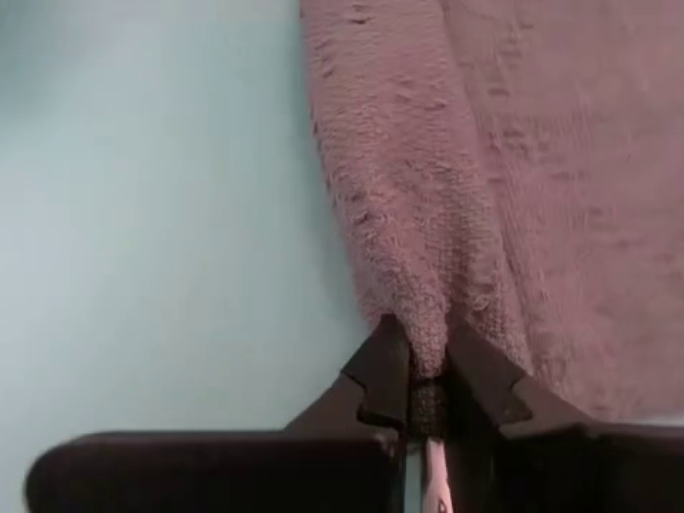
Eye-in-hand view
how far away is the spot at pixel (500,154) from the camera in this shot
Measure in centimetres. Approximately 13.6 centimetres.
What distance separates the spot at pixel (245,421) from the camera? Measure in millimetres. Approximately 104 millimetres.
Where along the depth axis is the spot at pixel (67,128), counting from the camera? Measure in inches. Approximately 5.1 inches.
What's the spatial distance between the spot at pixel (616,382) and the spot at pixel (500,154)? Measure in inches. Approximately 2.8 inches.
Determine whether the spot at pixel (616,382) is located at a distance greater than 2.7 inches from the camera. Yes.
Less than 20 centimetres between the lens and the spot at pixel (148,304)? Yes.
